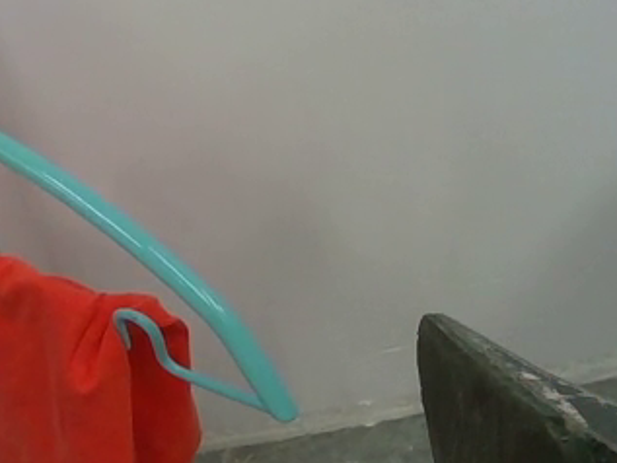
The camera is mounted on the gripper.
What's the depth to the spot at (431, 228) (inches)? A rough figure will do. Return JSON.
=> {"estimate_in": 25}
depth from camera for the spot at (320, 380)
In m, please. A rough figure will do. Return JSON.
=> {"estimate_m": 0.71}
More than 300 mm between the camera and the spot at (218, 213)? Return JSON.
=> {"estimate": true}
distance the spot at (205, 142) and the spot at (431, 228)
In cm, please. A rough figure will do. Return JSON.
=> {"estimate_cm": 21}
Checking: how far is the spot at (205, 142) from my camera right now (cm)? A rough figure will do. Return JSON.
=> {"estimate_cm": 55}
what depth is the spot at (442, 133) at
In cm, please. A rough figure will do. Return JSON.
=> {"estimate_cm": 59}
